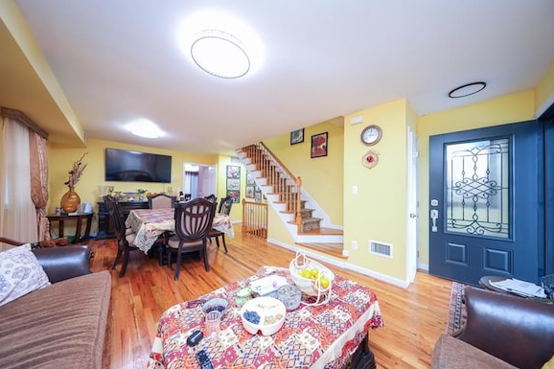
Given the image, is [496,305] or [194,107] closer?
[496,305]

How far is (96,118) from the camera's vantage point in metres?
3.14

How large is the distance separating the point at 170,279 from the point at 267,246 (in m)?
1.88

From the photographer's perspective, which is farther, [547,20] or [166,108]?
[166,108]

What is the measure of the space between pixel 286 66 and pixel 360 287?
1.91 m

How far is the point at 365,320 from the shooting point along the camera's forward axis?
1.16m

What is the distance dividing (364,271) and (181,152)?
5.40 metres

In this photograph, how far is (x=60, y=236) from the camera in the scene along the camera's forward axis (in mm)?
3866

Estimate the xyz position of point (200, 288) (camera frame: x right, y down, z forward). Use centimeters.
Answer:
(-86, 119, 219)

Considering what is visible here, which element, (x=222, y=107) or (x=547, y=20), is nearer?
(x=547, y=20)

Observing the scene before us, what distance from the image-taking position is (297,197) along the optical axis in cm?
369

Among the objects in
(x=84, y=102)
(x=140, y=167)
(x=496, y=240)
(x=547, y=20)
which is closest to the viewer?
(x=547, y=20)

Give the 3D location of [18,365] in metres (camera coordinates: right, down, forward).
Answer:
(-1.07, 0.75, 0.80)

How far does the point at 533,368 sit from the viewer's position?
2.75ft

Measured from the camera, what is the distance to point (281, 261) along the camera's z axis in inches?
124

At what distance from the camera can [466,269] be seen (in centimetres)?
233

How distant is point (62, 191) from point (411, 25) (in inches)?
243

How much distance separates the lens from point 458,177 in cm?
248

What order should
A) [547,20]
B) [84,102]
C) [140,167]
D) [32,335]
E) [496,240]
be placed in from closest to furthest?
[32,335]
[547,20]
[496,240]
[84,102]
[140,167]

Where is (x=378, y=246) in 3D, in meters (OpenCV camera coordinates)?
(1.33, 0.83, 2.54)

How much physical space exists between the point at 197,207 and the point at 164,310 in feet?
3.62

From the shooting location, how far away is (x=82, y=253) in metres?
1.67

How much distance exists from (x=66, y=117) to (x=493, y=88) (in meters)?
5.01
